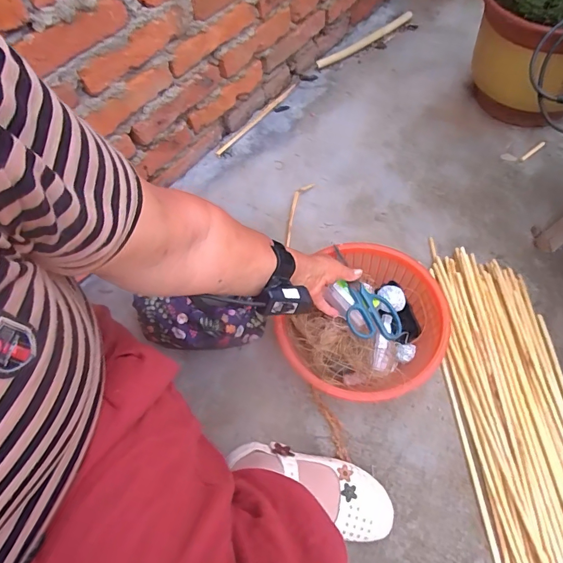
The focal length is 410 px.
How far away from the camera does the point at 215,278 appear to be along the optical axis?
1.399 feet

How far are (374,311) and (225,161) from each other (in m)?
0.553

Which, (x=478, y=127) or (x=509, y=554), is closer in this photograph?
(x=509, y=554)

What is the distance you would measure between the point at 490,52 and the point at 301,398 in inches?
32.75

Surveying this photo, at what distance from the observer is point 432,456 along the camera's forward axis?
0.619m

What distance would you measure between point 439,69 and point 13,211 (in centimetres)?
116.6

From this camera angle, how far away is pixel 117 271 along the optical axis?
337mm

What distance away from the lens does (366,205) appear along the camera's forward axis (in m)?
0.880

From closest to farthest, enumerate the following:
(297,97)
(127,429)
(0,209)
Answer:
(0,209) < (127,429) < (297,97)

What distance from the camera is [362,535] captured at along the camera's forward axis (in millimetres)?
549

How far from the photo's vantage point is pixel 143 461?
0.308 meters

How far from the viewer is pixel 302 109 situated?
3.472ft

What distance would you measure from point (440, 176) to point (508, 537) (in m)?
0.690

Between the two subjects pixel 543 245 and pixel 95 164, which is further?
pixel 543 245

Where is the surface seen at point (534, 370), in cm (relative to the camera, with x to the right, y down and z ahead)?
(41.2, 14.5, 64.4)

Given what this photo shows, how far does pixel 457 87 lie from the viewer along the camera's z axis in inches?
41.02

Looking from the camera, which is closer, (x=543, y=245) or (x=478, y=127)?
(x=543, y=245)

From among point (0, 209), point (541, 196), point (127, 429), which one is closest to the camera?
point (0, 209)

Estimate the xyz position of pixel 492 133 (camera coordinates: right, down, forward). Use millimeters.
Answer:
(511, -356, 962)

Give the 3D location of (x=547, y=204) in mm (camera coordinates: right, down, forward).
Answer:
(560, -162, 832)

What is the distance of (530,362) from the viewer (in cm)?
65.0

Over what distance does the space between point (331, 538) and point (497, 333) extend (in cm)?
48.1

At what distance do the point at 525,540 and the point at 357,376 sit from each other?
1.018 ft
